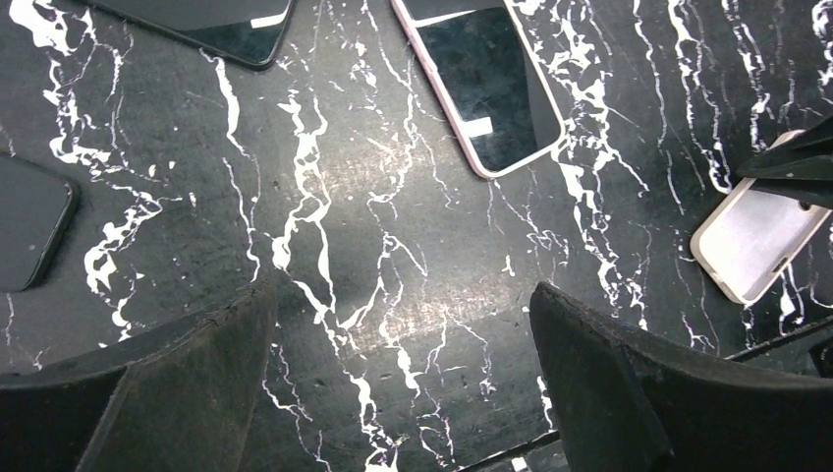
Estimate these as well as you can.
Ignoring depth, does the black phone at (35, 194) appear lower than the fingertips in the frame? no
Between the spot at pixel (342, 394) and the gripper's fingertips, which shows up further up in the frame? the gripper's fingertips
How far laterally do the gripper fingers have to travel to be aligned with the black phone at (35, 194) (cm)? 21.0 cm left
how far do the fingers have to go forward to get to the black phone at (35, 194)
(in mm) 91 mm
